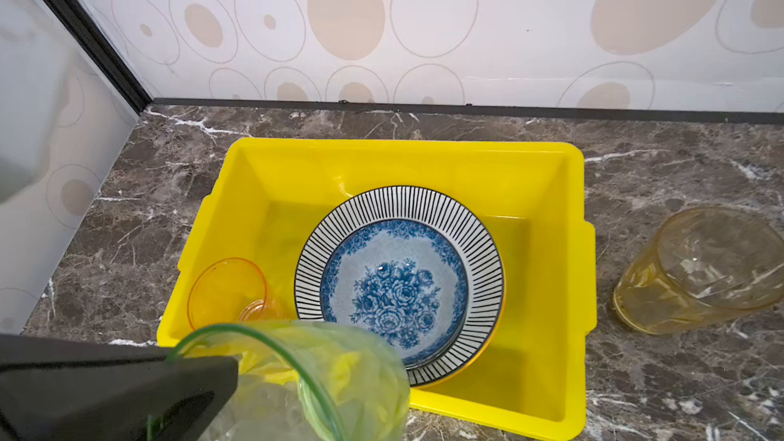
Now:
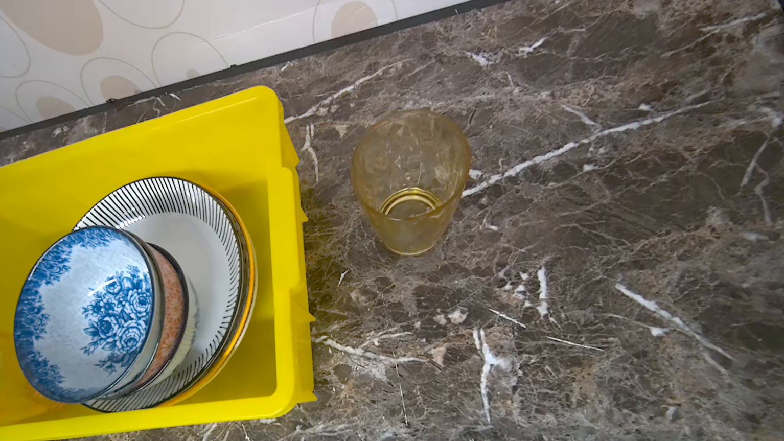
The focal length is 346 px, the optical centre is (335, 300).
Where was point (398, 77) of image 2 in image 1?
[652, 164]
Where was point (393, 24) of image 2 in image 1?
[645, 112]
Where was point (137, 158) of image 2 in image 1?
[413, 166]
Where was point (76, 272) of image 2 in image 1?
[366, 250]
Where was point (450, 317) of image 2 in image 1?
[682, 404]
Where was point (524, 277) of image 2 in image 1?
[773, 393]
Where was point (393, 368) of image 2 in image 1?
[611, 432]
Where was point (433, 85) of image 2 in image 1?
[690, 181]
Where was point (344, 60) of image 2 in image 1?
[594, 132]
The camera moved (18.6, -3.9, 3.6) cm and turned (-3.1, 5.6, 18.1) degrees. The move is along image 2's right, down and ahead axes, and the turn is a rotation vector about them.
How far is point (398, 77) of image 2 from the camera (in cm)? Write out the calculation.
In image 1: (652, 164)
Lens distortion: small, but non-square pixels can throw off triangulation
Depth by eye ≈ 37.3 cm
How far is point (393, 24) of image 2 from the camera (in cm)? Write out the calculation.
In image 1: (645, 112)
Lens distortion: small, but non-square pixels can throw off triangulation
Depth by eye ≈ 40.6 cm
